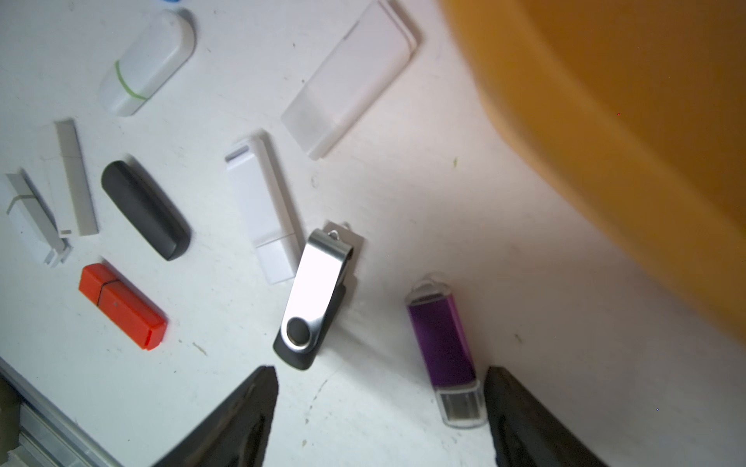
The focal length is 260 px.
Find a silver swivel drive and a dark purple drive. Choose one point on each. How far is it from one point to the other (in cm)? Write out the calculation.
Silver swivel drive: at (319, 283), depth ≈ 10.1 cm
Dark purple drive: at (440, 339), depth ≈ 9.3 cm
Gap across the image ≈ 4.8 cm
Depth gap = 10.1 − 9.3 = 0.8 cm
Distance = √(gap across the image² + depth gap²) = √(4.8² + 0.8²) = 4.9 cm
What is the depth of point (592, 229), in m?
0.082
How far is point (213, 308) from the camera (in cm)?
12.8
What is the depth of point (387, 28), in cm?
8.5
